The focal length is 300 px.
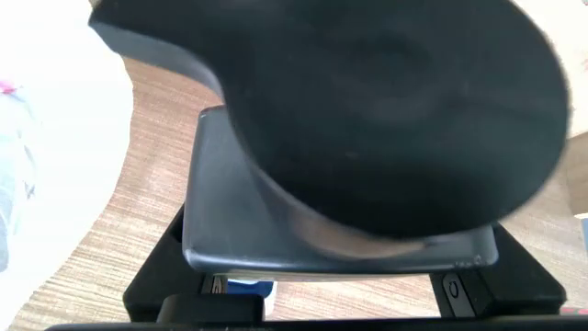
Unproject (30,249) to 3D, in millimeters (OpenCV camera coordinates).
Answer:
(-248, 81, 283)

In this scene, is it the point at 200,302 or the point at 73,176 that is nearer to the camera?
the point at 200,302

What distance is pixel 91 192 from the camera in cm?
31.3

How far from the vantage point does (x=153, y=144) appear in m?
0.35

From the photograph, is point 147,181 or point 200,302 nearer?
point 200,302

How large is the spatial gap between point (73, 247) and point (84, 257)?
0.02 meters

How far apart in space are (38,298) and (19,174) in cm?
12.4

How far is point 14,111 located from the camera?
1.007ft

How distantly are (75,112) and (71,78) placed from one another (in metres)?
0.04

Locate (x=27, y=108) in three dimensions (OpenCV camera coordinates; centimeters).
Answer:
(-27.9, -5.9, 31.3)

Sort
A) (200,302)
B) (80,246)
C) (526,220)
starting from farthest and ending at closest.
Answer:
(526,220), (80,246), (200,302)

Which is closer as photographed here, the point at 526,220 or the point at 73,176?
the point at 73,176

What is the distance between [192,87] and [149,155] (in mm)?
106

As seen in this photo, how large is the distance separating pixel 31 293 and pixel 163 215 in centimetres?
12.7

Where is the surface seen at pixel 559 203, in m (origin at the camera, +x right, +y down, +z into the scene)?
(0.406, 0.059, 0.452)

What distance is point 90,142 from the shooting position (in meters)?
0.33

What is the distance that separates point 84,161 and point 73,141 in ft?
0.08

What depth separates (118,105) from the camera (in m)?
0.35

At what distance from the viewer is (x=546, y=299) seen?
0.218 feet

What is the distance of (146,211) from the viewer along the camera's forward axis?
31.9 cm

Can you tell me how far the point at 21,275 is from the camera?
0.897ft

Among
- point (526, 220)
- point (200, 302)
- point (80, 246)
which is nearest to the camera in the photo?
point (200, 302)

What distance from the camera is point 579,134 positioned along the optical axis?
438 millimetres
